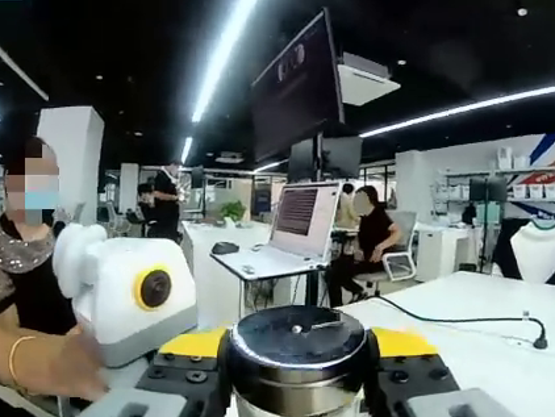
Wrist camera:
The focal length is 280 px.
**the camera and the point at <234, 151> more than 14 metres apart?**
no

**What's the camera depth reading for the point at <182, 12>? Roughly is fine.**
2.1 metres

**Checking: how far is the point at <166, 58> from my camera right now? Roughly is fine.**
2.9 metres

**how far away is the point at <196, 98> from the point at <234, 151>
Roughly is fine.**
2.0 metres

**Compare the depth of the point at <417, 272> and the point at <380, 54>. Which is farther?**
the point at <417, 272>

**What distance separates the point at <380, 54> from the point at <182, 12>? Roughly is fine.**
2.3 metres

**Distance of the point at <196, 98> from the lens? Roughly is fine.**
4.1 metres

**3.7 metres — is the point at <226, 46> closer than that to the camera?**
yes

